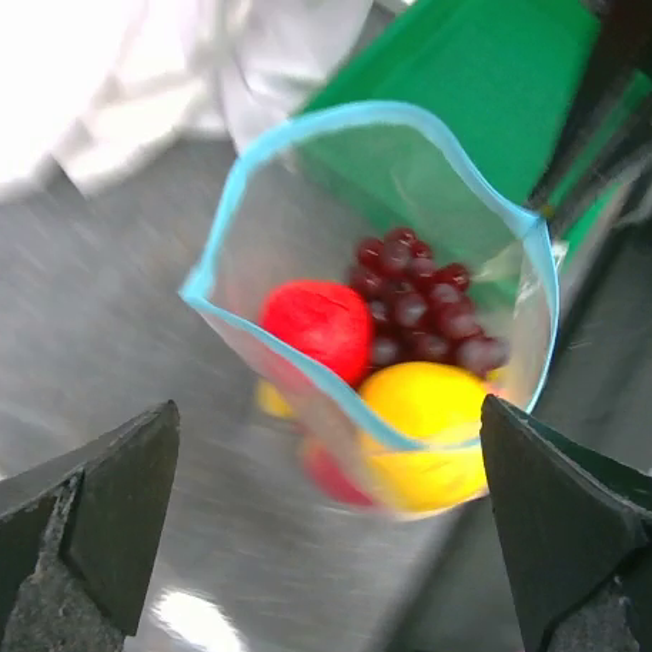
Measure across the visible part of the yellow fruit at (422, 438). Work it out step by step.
Actual size ~ 7.6 cm
Edge pixels: (421, 513), (425, 363)
Size in the image = sqrt((425 - 421)**2 + (513 - 363)**2) = 150 px
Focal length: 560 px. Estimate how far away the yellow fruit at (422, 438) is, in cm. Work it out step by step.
Depth = focal length * actual size / size in the image = 560 * 7.6 / 150 = 28.4 cm
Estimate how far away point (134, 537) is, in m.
0.115
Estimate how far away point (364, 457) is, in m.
0.260
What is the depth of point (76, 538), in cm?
9.0
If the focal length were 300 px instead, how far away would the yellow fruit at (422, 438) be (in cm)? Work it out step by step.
Depth = focal length * actual size / size in the image = 300 * 7.6 / 150 = 15.2 cm
